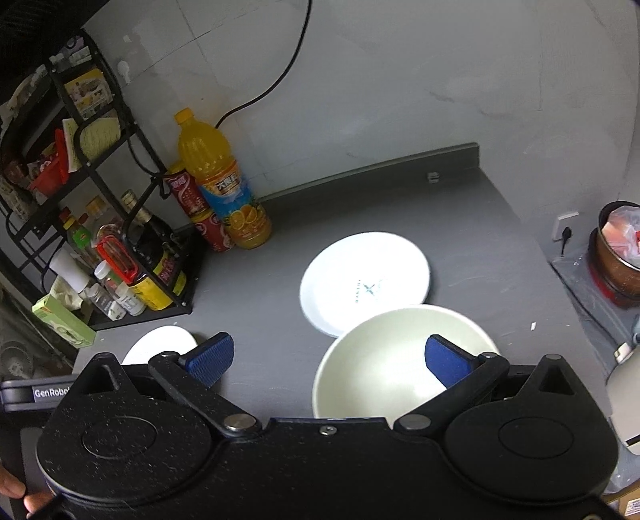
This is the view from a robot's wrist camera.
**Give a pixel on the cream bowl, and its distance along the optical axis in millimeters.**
(384,368), 262 millimeters

